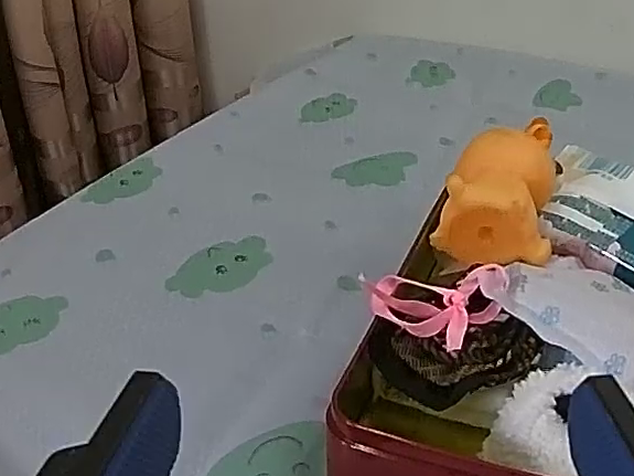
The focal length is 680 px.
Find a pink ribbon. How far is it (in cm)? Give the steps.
Location: (423, 318)
Opposite edges: (381, 319), (500, 304)
Size in the image = sqrt((500 - 381)^2 + (319 - 304)^2) = 120 px
Real size ≈ 4.9 cm
Depth = focal length * real size / size in the image = 680 * 4.9 / 120 = 27.8 cm
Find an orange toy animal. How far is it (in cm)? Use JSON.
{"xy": [496, 188], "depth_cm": 29.4}
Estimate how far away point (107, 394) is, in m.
0.286
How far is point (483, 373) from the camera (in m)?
0.248
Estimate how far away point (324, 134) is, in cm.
54.2
